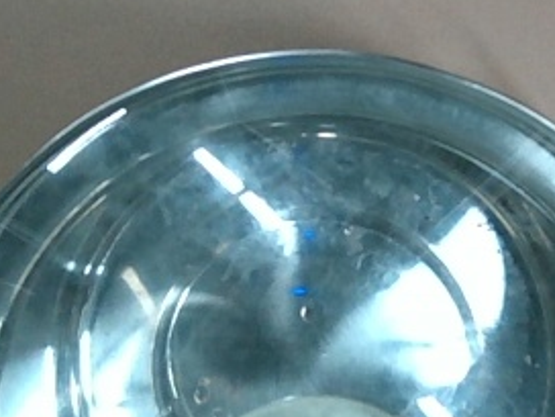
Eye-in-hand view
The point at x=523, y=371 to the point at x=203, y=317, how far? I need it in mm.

around 128 millimetres

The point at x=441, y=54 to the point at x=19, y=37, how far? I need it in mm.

around 179 millimetres

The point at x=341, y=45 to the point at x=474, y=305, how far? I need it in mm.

around 124 millimetres

